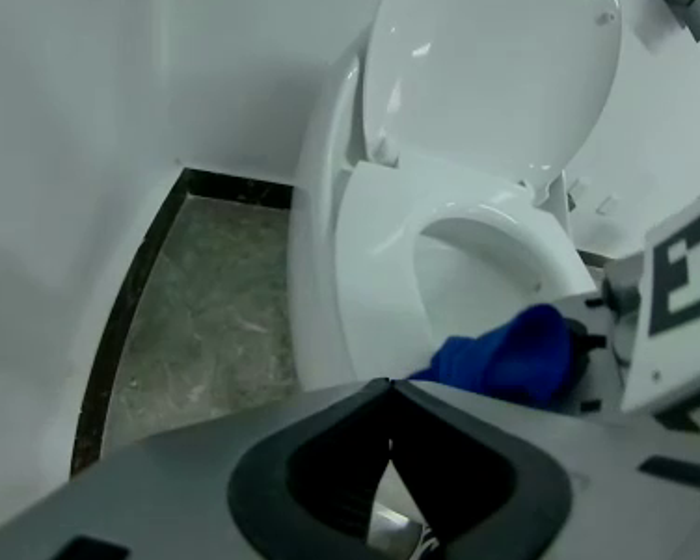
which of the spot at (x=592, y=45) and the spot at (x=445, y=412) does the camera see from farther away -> spot at (x=592, y=45)
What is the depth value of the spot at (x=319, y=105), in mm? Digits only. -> 302
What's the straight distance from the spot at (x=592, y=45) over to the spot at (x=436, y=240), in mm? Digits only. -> 375
